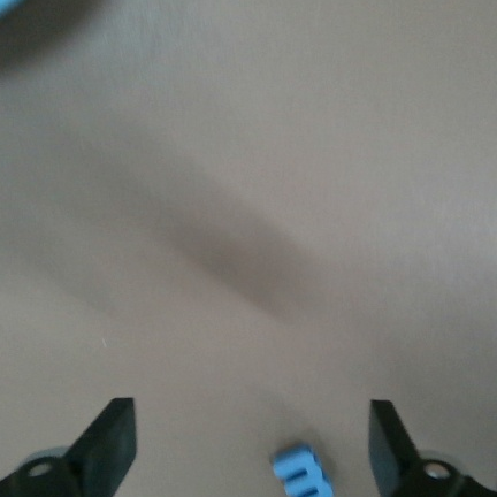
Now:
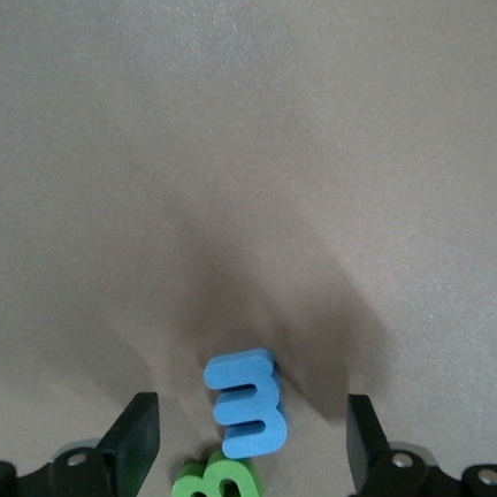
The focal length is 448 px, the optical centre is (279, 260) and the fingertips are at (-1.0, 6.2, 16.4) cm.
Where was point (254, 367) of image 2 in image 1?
[303, 461]
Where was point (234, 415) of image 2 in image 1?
[297, 489]
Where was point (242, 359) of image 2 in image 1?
[295, 458]
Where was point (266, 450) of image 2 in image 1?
out of view
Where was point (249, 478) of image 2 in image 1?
out of view
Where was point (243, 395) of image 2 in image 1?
[300, 477]
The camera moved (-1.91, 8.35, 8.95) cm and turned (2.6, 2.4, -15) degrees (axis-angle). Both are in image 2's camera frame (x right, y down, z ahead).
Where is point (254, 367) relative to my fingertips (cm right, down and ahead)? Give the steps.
In image 1: (303, 461)
Lens distortion: small
With the camera's turn undone = (303, 461) rotated by (-2.6, -2.4, 15) degrees = (228, 483)
Shift in y = 483 - 367 = 116 px
Pixels from centre = 483 - 260 = 223 px
Depth = (focal length * move down - pixels from centre * move ahead) / shift = (448 * 8.35 - 223 * 8.95) / 116 = (3740.8 - 1995.85) / 116 = 1744.95 / 116 = 15.0 cm
Right of the camera = (x - centre x) * depth / focal length = (254 - 279) * 15.0 / 448 = -0.8 cm
Down from the camera = (y - centre y) * depth / focal length = (367 - 260) * 15.0 / 448 = 3.6 cm
From the fingertips = (right, down, depth) - fingertips = (-0.8, 3.6, 15.0) - (-1.0, 6.2, 16.4) = (0.2, -2.6, -1.4) cm
Between the fingers? no
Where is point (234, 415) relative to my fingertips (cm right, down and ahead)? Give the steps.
In image 1: (297, 489)
Lens distortion: small
With the camera's turn undone = (297, 489) rotated by (-2.6, -2.4, 15) degrees = (214, 510)
Shift in y = 510 - 415 = 95 px
Pixels from centre = 510 - 260 = 250 px
Depth = (focal length * move down - pixels from centre * move ahead) / shift = (448 * 8.35 - 250 * 8.95) / 95 = (3740.8 - 2237.5) / 95 = 1503.3 / 95 = 15.8 cm
Right of the camera = (x - centre x) * depth / focal length = (234 - 279) * 15.8 / 448 = -1.6 cm
Down from the camera = (y - centre y) * depth / focal length = (415 - 260) * 15.8 / 448 = 5.5 cm
From the fingertips = (right, down, depth) - fingertips = (-1.6, 5.5, 15.8) - (-1.0, 6.2, 16.4) = (-0.6, -0.7, -0.6) cm
Between the fingers? yes
